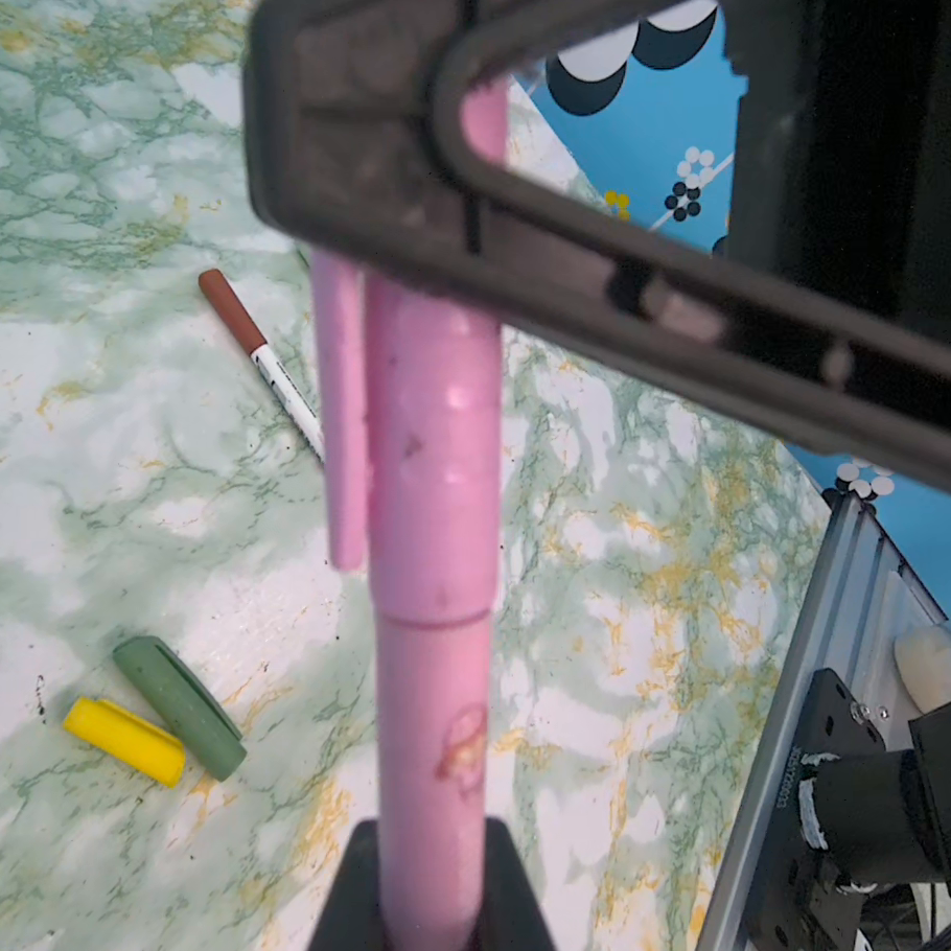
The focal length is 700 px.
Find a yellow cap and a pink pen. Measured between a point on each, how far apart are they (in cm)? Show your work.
Yellow cap: pixel (100, 721), depth ≈ 23.1 cm
Pink pen: pixel (407, 347), depth ≈ 6.1 cm
Offset in the image plane ≈ 14.0 cm
Depth offset = 23.1 - 6.1 = 17.0 cm
Distance = sqrt(offset in the image plane^2 + depth offset^2) = sqrt(14.0^2 + 17.0^2) = 22.0 cm
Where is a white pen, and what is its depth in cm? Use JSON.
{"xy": [218, 291], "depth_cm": 32.8}
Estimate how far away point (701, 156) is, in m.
0.609
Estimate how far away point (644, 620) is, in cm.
41.7
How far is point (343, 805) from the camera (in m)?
0.275
